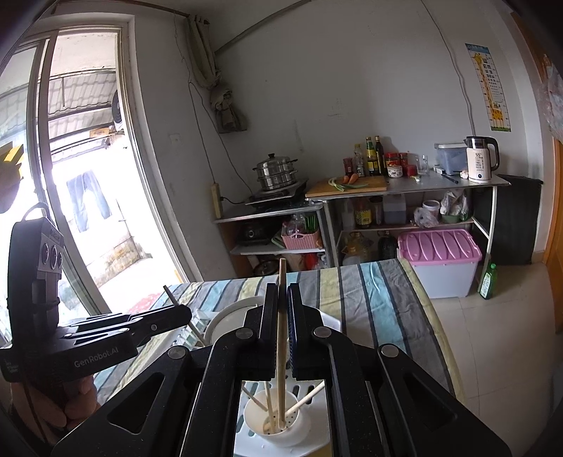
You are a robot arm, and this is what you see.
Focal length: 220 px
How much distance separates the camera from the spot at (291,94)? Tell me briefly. Looks like 51.6 in.
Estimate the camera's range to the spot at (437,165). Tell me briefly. 42.5 in, roughly.
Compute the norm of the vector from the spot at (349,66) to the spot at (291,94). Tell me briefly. roughly 18.6 in
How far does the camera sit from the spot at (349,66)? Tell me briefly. Roughly 42.4 in.
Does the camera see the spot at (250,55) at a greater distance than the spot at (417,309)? yes
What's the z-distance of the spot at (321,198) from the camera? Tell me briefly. 43.4 in or so.
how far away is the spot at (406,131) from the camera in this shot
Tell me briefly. It's 44.1 in away.
